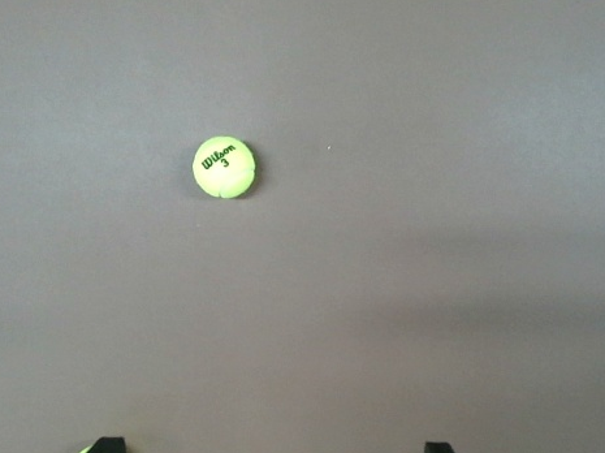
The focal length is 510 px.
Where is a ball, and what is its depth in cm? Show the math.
Location: (223, 162)
Endpoints: (193, 167), (255, 167)
Size in the image = 255 − 193 = 62 px
Physical size ≈ 6.8 cm
Distance from the camera = focal length × physical size ÷ size in the image = 510 × 6.8 ÷ 62 = 55.9 cm
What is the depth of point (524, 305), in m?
0.632
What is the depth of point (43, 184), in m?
0.609
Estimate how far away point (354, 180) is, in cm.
60.5
